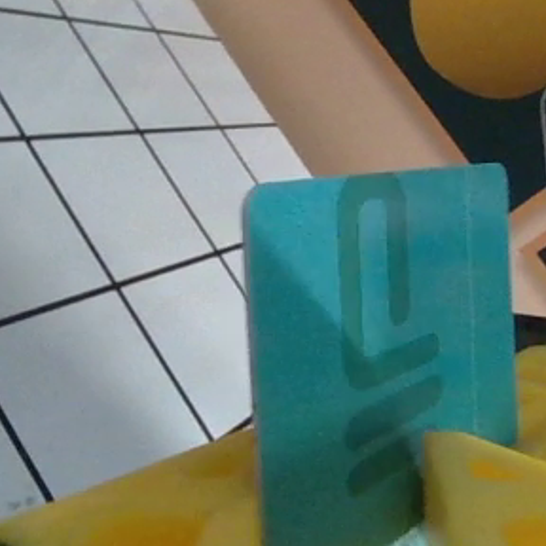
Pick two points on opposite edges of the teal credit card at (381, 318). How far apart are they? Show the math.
Real span ≈ 4.5 cm
Endpoints: (374, 175), (394, 542)
Apparent span = √((394 - 374)² + (542 - 175)²) = 368 px
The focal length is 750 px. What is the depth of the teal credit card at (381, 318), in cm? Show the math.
Depth = focal length × real span / apparent span = 750 × 4.5 / 368 = 9.2 cm
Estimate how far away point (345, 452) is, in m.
0.08
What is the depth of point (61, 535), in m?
0.07
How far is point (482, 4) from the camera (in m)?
0.66
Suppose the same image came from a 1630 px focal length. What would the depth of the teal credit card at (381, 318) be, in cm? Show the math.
Depth = focal length × real span / apparent span = 1630 × 4.5 / 368 = 19.9 cm
